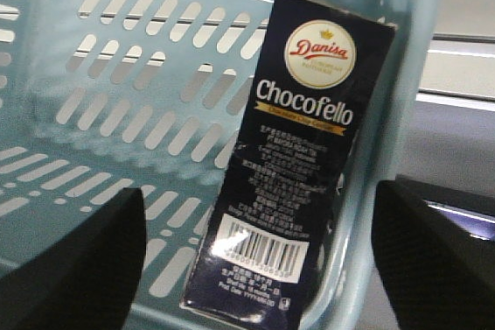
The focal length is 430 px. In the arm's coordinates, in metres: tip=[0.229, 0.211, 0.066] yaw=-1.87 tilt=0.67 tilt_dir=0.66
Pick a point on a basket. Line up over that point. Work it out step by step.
Basket: at (108, 87)
Going straight down, the gripper lands at: (299, 198)
Error right in the picture ≈ -0.198 m
Error up in the picture ≈ 0.041 m
Picture right, in the arm's axes = (cos(yaw), sin(yaw)) = (cos(-1.87), sin(-1.87)) = (-0.295, -0.956)
Picture up, in the arm's axes = (-sin(yaw), cos(yaw)) = (0.956, -0.295)
Move = error right × picture right + error up × picture up = -0.198 × (-0.295, -0.956) + 0.041 × (0.956, -0.295) = (0.098, 0.177) m
Target = tip + move = (0.229, 0.211) + (0.098, 0.177) = (0.327, 0.388) m
Length of the move = √(0.098² + 0.177²) = 0.202 m
Lined up before the move (within 0.02 m)? 0.202 ≥ 0.02, so no
